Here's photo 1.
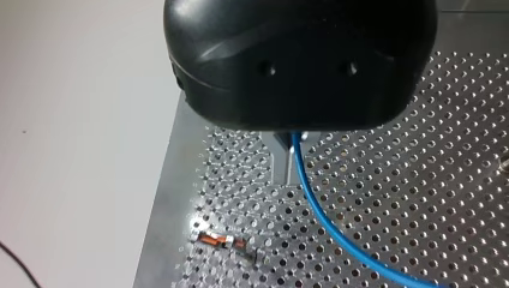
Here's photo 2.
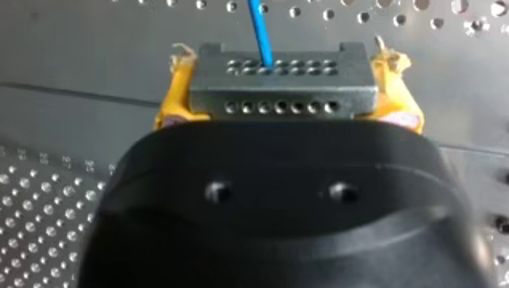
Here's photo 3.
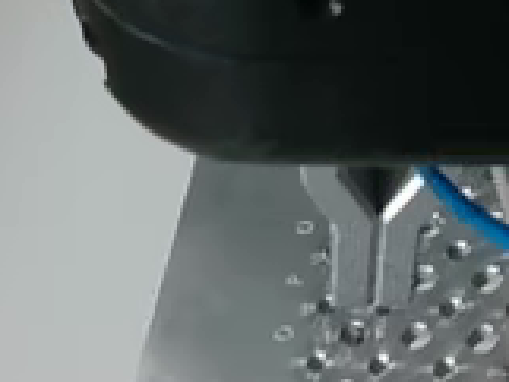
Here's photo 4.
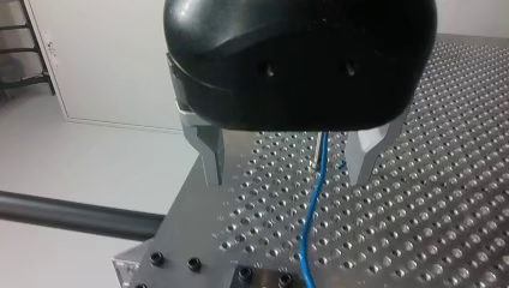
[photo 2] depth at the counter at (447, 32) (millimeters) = 264
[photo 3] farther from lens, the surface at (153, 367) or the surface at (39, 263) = surface at (39, 263)
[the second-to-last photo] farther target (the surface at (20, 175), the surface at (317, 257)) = surface at (20, 175)
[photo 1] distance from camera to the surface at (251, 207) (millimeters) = 444
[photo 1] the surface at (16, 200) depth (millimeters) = 508
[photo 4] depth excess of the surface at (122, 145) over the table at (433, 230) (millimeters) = 1298
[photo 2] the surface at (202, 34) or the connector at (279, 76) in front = connector at (279, 76)
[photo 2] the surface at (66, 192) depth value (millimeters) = 382
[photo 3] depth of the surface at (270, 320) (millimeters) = 309
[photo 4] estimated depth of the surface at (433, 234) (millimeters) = 324
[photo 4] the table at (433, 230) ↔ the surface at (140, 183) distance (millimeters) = 1268
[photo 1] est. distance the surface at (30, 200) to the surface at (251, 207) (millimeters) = 311
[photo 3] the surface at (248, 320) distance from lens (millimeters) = 312
